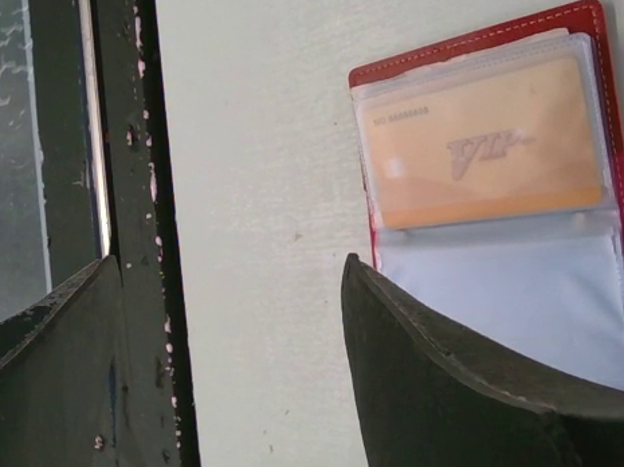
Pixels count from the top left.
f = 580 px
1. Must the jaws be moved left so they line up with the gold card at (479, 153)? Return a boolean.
False
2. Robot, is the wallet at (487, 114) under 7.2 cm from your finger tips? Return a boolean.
False
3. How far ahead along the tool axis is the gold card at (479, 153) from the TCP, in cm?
8
